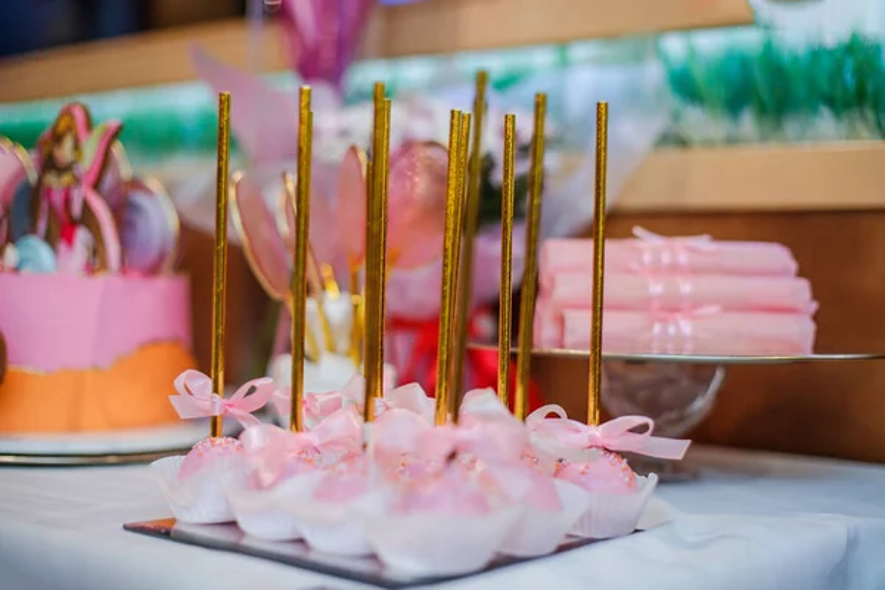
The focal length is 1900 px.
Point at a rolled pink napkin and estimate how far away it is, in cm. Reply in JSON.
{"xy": [680, 292], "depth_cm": 96.2}
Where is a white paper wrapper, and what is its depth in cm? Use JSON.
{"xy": [440, 540], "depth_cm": 68.5}
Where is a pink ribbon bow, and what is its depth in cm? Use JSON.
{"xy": [602, 435], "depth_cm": 78.1}
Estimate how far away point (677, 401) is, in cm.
101.3
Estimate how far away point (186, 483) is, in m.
0.764
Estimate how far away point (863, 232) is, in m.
1.086
